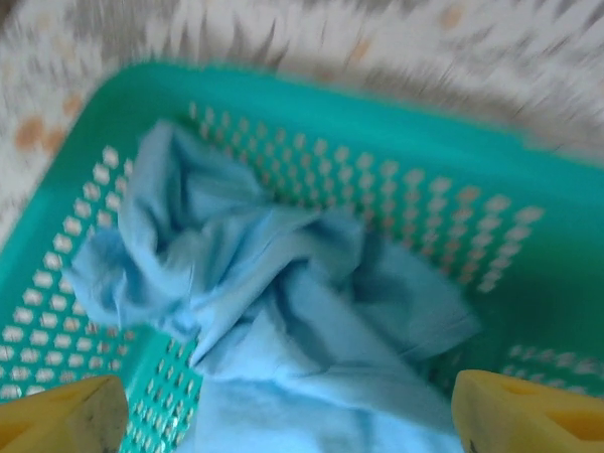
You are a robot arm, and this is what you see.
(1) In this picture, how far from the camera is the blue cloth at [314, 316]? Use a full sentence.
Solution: The z-distance from the camera to the blue cloth is 166 millimetres.
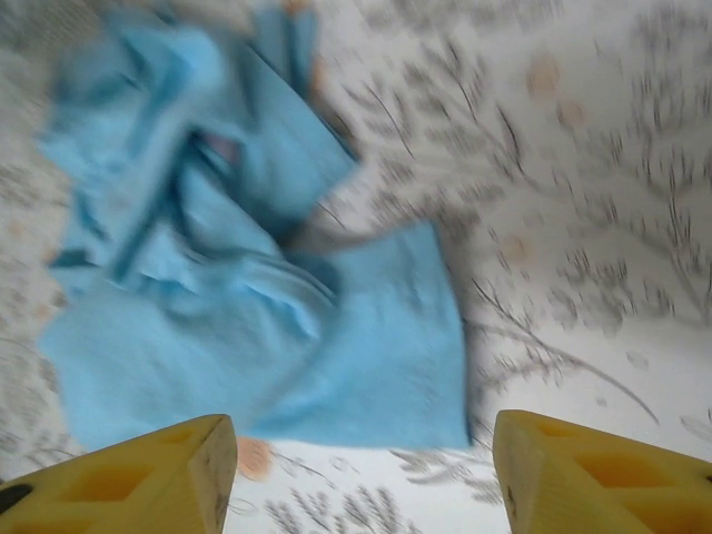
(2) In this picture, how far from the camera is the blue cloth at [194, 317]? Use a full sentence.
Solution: The z-distance from the camera to the blue cloth is 189 millimetres.
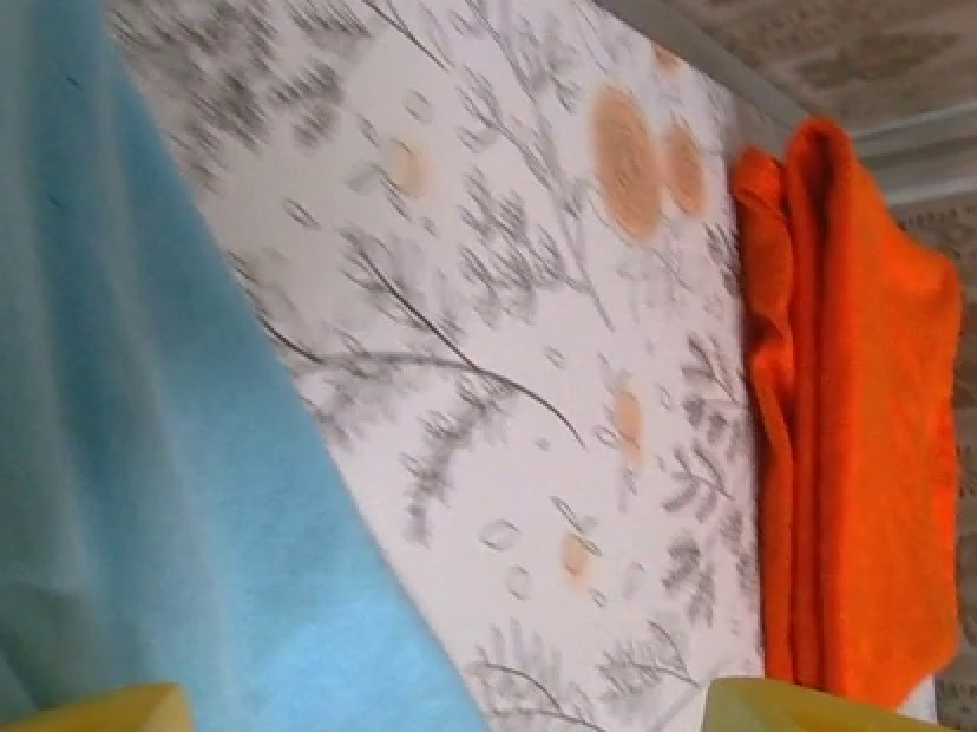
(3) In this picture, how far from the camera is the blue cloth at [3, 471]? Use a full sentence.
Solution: The z-distance from the camera to the blue cloth is 95 millimetres.
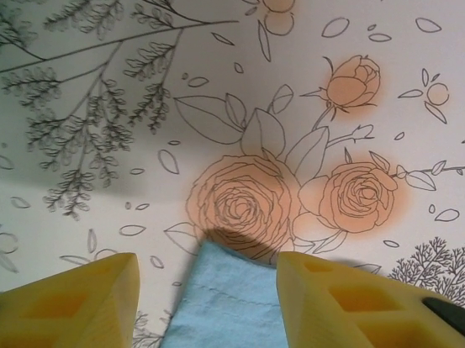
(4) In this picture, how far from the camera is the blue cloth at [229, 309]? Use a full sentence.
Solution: The z-distance from the camera to the blue cloth is 120 millimetres.
